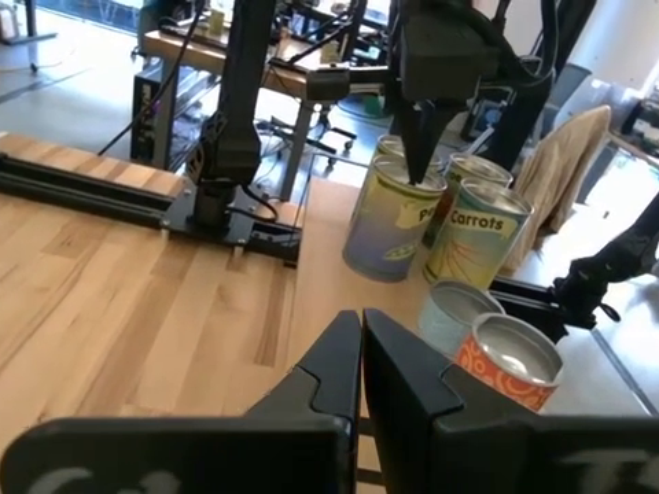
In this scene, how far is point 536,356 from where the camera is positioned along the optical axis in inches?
11.80

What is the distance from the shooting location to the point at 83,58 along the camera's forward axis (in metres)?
3.908

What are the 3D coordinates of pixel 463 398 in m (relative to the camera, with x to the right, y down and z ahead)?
(0.019, 0.022, 0.063)

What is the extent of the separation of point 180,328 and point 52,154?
0.449 meters

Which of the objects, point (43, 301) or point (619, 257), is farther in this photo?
point (619, 257)

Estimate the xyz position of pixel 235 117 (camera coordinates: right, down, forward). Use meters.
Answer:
(-0.119, -0.164, 0.561)

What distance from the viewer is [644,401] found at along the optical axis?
2050 millimetres

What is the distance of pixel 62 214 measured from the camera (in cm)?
60.9

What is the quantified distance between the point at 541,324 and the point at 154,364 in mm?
580

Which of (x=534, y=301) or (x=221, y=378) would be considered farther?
(x=534, y=301)

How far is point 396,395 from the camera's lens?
0.248 ft

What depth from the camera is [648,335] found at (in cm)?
259.3

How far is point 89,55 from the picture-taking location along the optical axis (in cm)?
403.8

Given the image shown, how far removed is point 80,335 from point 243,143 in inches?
11.86

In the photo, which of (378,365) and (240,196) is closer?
(378,365)

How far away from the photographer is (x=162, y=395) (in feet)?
1.374

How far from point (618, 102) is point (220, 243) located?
4392mm
